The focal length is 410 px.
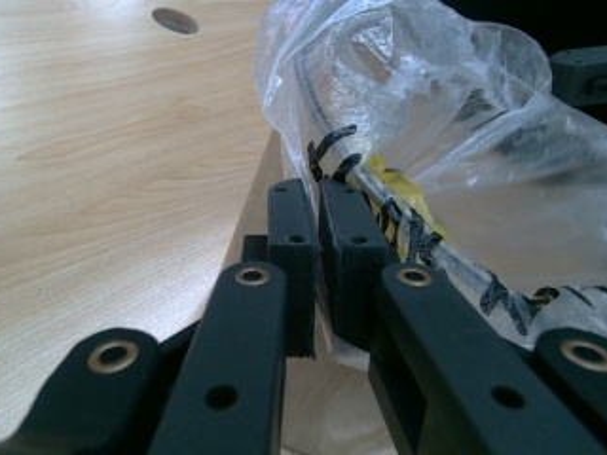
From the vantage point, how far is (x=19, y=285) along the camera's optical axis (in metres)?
0.200

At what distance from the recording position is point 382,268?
0.085m

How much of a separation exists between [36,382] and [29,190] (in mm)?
115

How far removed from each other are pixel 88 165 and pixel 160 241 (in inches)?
2.91

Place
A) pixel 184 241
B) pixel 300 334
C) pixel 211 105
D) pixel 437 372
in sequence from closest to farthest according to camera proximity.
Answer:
pixel 437 372
pixel 300 334
pixel 184 241
pixel 211 105

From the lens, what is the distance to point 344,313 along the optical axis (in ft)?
0.287

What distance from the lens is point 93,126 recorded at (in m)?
0.288

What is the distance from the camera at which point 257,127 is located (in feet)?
1.206

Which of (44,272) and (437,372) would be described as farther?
(44,272)

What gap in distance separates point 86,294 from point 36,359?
0.039m

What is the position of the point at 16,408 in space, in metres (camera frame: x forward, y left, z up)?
(0.168, 0.122, -0.077)

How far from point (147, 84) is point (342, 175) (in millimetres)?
287

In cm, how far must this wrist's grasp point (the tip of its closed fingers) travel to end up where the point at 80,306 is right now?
15.8

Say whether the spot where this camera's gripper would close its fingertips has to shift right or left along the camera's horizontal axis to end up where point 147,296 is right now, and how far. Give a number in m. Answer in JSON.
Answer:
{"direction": "left", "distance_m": 0.087}

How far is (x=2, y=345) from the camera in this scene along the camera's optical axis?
0.592 ft

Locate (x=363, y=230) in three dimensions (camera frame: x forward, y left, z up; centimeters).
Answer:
(8.9, -1.3, -0.1)

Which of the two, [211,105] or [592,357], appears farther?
[211,105]

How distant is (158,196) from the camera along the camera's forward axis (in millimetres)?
272

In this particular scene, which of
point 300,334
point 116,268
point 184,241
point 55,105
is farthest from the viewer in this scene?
point 55,105

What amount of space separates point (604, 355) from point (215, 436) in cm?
5.7

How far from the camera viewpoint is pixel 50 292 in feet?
0.668

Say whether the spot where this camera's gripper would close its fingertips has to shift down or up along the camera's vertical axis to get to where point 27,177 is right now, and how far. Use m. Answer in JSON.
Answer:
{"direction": "up", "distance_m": 0.026}

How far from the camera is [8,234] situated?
0.701 ft

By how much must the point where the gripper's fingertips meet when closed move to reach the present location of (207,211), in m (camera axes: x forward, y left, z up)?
(0.174, 0.066, 0.007)

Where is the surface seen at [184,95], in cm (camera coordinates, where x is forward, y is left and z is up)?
(35.4, 10.3, 11.5)

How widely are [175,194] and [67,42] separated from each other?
18.1cm

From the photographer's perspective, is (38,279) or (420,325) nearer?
(420,325)
